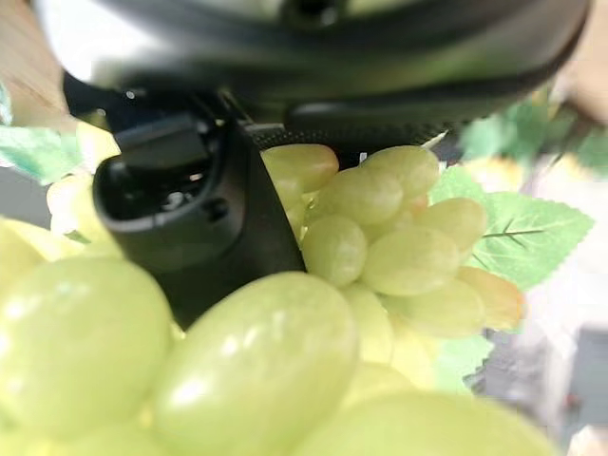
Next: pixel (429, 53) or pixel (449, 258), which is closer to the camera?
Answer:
pixel (429, 53)
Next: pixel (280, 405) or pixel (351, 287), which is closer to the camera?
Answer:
pixel (280, 405)
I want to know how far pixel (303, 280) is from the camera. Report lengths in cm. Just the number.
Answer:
6.7
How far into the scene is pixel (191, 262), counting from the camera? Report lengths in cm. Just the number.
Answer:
6.0
